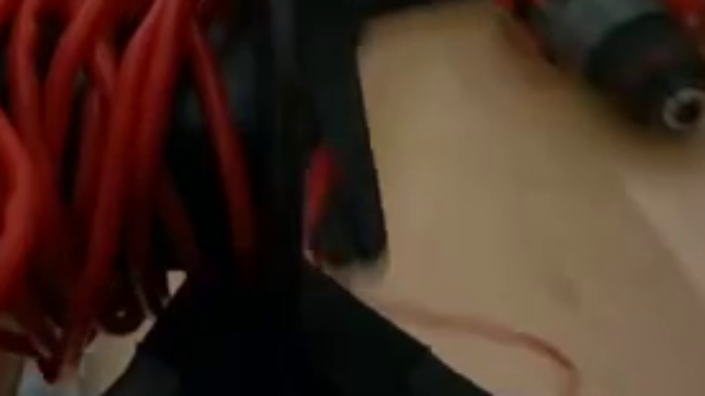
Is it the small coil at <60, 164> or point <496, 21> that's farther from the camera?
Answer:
Point <496, 21>
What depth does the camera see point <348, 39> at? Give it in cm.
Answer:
17.8 centimetres
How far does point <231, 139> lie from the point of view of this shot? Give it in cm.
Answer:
8.9 centimetres
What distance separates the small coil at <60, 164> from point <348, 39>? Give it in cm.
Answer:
10.0 centimetres
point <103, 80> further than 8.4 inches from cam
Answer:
No
